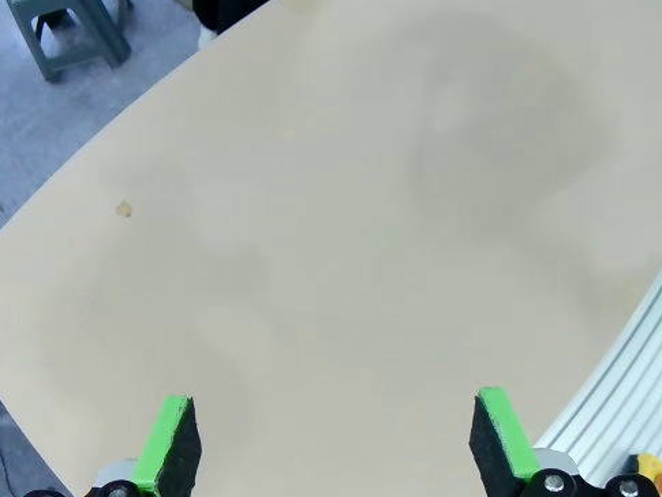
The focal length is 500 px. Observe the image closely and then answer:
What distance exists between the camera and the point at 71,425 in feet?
1.475

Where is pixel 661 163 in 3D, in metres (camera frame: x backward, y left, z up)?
(-0.567, -0.451, 0.121)

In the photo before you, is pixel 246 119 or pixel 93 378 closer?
pixel 93 378

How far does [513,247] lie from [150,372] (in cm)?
40.9

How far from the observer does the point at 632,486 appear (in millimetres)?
86

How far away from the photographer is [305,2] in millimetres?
585

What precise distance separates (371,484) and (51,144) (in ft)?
4.914

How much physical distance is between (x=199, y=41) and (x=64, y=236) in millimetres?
1219

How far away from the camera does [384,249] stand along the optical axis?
51.4 cm

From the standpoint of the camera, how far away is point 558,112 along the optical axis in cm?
57.0

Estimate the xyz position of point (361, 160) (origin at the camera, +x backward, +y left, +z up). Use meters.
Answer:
(-0.536, -0.033, 0.096)

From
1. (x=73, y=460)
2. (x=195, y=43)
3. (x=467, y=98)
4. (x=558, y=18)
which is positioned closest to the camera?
(x=73, y=460)

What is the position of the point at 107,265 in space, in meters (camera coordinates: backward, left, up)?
(-0.492, 0.239, -0.017)

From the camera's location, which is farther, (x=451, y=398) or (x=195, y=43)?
(x=195, y=43)

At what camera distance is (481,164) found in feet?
1.786

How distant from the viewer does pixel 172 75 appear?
0.549 meters

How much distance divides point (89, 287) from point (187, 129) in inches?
8.09

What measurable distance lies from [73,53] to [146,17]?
31.8cm

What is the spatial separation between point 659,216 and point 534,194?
194 mm

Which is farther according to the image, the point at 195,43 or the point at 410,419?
the point at 195,43

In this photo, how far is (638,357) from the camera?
2.102ft

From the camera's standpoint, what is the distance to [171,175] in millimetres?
520

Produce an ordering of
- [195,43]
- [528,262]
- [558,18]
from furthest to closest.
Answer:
[195,43] > [558,18] > [528,262]
